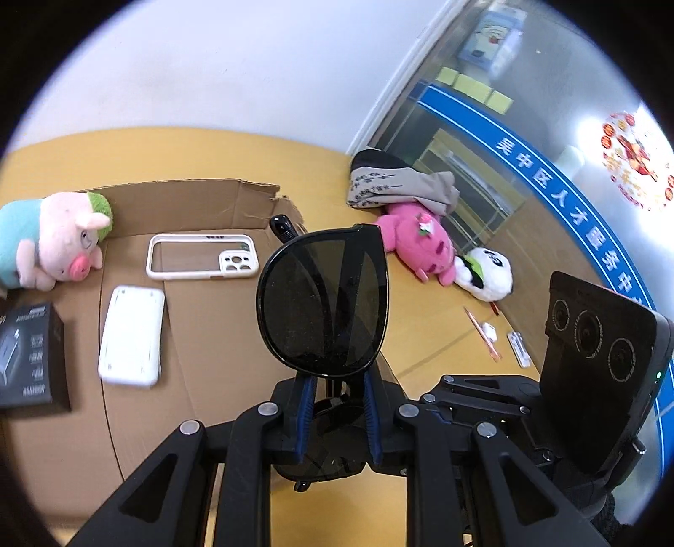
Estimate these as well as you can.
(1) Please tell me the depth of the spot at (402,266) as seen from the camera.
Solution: 54.5 cm or so.
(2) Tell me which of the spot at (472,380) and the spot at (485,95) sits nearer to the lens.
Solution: the spot at (472,380)
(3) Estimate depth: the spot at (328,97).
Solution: Roughly 68.8 cm from the viewpoint.
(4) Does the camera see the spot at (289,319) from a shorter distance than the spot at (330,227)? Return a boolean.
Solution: true
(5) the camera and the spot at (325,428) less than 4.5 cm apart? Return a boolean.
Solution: false
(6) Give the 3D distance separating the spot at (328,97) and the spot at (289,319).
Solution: ~88.0 cm
